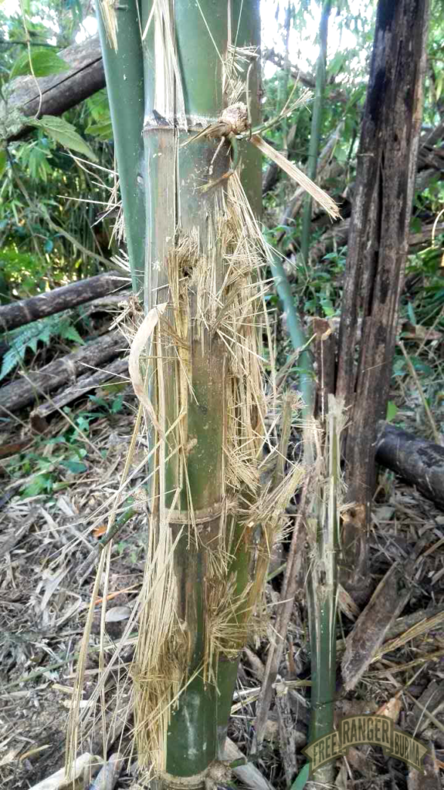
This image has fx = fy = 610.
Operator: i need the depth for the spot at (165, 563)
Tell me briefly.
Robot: That's 1.182 meters.
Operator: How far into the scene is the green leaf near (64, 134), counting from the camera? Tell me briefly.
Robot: About 1.468 meters.
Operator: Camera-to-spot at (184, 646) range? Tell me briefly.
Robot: The depth is 1.235 meters.
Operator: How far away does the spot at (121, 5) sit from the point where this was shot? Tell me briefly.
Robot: It's roughly 1.057 meters from the lens.
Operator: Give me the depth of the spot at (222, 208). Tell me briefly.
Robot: Roughly 1.090 meters from the viewpoint.
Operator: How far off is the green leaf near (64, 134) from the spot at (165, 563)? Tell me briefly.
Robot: Approximately 1.033 meters.
